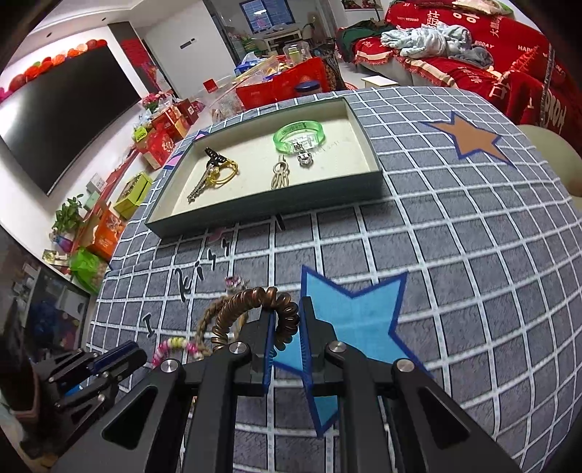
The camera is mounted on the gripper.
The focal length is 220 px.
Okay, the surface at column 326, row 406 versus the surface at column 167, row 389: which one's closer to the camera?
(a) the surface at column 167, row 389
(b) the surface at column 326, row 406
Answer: (a)
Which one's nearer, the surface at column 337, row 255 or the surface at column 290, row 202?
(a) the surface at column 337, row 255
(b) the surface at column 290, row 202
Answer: (a)
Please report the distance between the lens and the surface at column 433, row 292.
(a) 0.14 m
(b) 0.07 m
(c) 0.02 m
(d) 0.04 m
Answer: (a)
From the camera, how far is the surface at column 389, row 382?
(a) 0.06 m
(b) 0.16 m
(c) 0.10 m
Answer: (a)
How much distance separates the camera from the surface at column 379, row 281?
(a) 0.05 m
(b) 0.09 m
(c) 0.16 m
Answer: (c)
